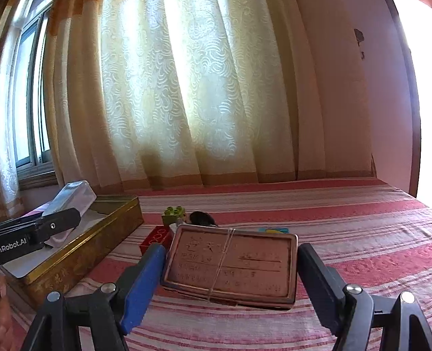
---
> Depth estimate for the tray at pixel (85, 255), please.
22.7 cm
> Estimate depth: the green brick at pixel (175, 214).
31.1 cm
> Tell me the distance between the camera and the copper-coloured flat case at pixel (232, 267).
10.0 cm
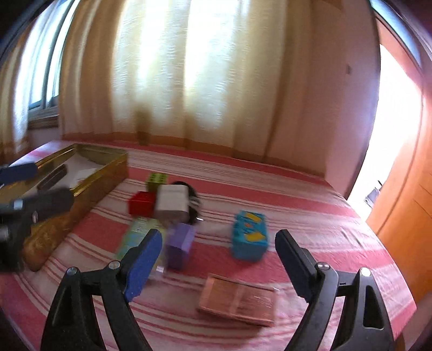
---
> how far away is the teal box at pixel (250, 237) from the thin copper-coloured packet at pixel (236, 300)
7.9 cm
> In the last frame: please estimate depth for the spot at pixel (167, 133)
47.1 cm
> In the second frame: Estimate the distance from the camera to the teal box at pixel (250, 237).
18.7 cm
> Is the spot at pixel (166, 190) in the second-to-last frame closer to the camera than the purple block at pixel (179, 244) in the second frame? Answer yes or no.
No
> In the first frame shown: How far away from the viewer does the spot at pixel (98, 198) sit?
42.9 cm
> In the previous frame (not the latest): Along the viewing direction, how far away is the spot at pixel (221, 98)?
49.6 cm
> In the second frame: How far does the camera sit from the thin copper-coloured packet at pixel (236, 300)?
12.6 cm
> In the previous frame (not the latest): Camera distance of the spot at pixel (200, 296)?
9.2 cm
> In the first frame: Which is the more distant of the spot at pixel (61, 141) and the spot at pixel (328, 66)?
The spot at pixel (61, 141)
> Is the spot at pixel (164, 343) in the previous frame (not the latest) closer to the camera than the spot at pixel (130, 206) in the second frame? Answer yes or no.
Yes
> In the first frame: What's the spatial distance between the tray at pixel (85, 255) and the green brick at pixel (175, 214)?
15.1 cm
